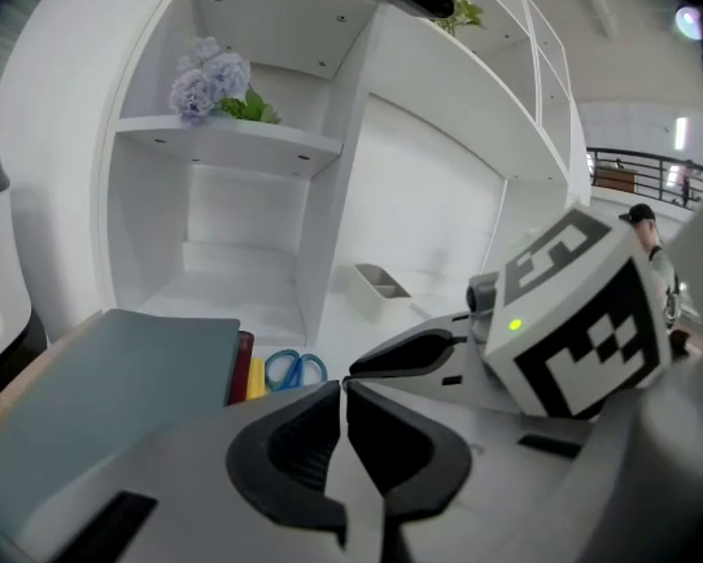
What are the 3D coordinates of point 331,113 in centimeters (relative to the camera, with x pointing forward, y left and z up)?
(27.2, 3.1, 28.5)

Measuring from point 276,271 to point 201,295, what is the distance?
6.88 inches

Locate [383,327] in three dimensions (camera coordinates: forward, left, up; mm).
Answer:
(369, -62, -89)

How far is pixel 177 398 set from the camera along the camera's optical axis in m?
0.082

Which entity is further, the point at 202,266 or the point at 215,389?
the point at 202,266

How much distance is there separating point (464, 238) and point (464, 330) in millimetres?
616

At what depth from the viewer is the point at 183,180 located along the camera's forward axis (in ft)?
0.924

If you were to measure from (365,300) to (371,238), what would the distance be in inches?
7.62

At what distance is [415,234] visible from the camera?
54.8cm

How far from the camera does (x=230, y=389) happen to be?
11.4 centimetres

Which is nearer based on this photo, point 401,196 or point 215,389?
point 215,389

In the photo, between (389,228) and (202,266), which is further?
(389,228)

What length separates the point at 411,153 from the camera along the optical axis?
0.459 metres

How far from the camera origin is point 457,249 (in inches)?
24.74

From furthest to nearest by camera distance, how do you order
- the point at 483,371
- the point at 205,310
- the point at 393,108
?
the point at 393,108 → the point at 205,310 → the point at 483,371

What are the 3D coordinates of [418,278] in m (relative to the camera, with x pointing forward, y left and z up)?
(0.584, -0.204, 0.010)

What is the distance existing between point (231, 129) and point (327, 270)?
184mm

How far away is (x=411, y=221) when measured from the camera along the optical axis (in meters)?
0.529

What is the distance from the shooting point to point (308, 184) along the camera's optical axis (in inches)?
15.86

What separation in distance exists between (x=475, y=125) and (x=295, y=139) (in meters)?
0.488

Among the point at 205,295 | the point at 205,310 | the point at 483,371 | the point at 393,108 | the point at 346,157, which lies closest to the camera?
the point at 483,371

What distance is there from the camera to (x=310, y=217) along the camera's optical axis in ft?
1.063

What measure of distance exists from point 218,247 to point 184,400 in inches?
14.78
